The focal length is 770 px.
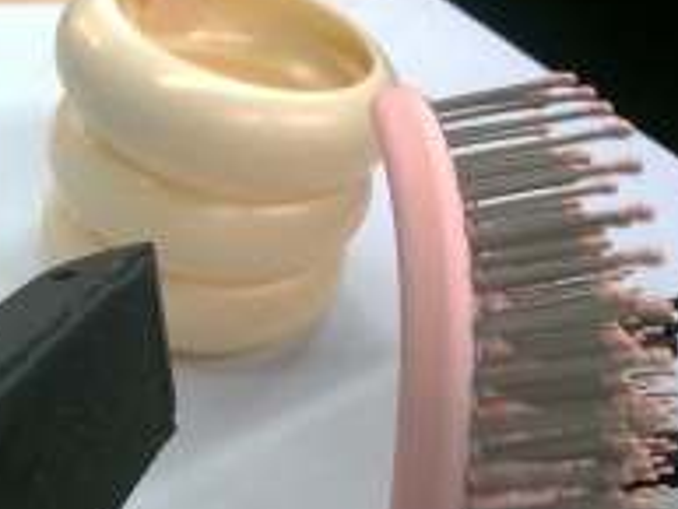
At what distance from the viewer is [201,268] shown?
23.8cm

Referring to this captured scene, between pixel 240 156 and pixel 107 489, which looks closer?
pixel 107 489

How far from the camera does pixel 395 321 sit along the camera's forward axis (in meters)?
0.305

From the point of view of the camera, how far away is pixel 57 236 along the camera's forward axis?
260 millimetres

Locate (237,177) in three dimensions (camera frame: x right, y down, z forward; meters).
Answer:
(-0.027, -0.021, 0.218)

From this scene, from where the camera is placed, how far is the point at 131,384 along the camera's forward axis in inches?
3.48

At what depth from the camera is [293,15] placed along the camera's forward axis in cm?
27.3

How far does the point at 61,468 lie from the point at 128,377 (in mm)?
14

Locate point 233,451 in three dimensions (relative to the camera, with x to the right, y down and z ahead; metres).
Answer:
(-0.031, 0.060, 0.240)

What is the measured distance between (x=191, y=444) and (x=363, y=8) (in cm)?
40.2

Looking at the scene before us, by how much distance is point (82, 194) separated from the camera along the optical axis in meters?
0.240

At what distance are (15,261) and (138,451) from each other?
0.208 meters

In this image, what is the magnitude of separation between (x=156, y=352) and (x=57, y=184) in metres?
0.173

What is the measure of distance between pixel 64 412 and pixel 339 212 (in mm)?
175

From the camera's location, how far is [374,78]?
0.236 meters

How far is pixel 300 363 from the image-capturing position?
0.274 m

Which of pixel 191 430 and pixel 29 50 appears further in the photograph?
pixel 29 50

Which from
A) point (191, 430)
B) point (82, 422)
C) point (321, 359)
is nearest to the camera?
point (82, 422)

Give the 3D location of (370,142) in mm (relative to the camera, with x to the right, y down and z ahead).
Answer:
(10, -34, 231)

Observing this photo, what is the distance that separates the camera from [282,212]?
9.17 inches

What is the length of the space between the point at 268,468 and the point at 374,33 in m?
0.362

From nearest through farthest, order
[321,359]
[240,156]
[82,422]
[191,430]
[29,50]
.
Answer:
[82,422]
[240,156]
[191,430]
[321,359]
[29,50]
